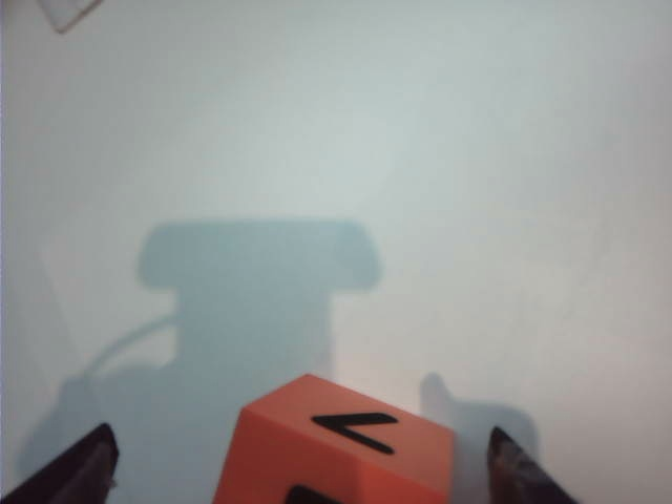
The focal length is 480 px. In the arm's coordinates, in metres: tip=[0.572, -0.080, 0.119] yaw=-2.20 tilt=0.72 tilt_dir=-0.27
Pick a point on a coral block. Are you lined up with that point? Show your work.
Coral block: at (336, 446)
Spot straight below the gripper: (323, 429)
Error right in the picture ≈ 0.005 m
Error up in the picture ≈ -0.003 m
Picture right, in the arm's axes = (cos(yaw), sin(yaw)) = (cos(-2.20), sin(-2.20)) = (-0.589, -0.808)
Picture up, in the arm's axes = (-sin(yaw), cos(yaw)) = (0.808, -0.589)
Move = error right * picture right + error up * picture up = 0.005 * (-0.589, -0.808) + (-0.003) * (0.808, -0.589) = (-0.005, -0.002) m
Goal = tip + move = (0.572, -0.080) + (-0.005, -0.002) = (0.567, -0.082) m
Distance to move = sqrt((-0.005)^2 + (-0.002)^2) = 0.005 m
Lined up (within 0.02 m)? 0.005 < 0.02, so yes
